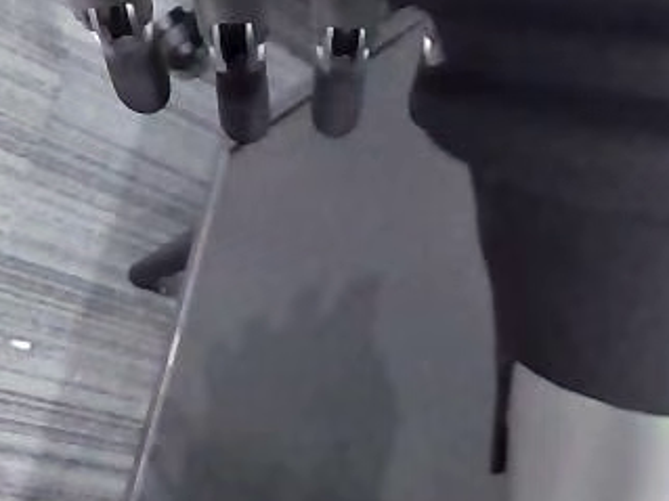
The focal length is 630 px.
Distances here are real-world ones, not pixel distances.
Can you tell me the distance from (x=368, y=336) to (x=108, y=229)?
449mm

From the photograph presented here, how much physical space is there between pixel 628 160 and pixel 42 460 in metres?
0.65

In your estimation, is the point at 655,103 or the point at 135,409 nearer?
the point at 655,103

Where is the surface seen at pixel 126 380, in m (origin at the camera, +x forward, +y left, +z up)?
(0.638, 0.202, -0.126)

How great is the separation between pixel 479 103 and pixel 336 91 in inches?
4.85

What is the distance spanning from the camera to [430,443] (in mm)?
218

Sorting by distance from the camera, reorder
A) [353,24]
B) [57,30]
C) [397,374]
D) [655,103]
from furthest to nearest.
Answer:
[57,30], [397,374], [353,24], [655,103]

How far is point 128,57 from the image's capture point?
168 millimetres

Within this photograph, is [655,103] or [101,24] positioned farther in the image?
[101,24]

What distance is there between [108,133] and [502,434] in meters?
0.64

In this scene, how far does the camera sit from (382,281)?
0.27 m

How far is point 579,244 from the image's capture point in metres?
0.05

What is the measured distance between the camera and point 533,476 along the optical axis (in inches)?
2.78

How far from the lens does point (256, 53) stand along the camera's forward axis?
0.553ft

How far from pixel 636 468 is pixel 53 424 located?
0.62 metres

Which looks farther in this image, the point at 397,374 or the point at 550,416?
the point at 397,374

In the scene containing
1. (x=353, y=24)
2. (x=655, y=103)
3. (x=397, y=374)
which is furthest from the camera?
(x=397, y=374)

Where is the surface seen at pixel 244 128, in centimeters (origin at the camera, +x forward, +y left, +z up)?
(19.4, 2.8, 3.7)

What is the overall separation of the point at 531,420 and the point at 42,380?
2.008 feet

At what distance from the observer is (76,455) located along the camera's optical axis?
0.61 m

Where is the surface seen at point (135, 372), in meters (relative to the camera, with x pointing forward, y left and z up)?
(0.644, 0.196, -0.119)

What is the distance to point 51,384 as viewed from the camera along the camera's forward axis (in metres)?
0.60

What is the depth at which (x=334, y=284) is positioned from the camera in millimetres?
300
